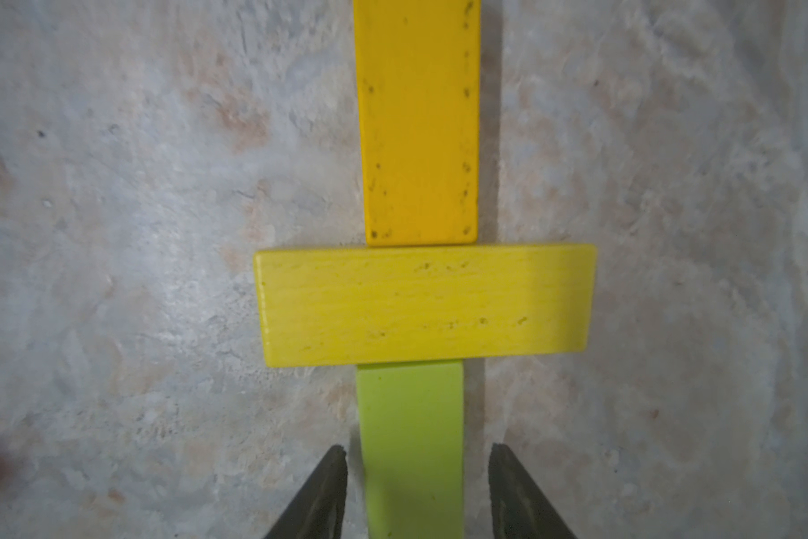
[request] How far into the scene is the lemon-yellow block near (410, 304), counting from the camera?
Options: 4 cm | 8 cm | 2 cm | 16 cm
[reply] 8 cm
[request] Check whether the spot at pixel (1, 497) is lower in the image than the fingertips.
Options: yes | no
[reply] yes
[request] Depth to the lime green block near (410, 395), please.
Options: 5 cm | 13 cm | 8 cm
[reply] 8 cm
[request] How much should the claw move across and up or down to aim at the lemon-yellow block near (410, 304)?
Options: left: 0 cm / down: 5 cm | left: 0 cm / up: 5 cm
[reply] left: 0 cm / up: 5 cm
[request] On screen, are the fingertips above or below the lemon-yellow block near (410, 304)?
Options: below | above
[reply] below
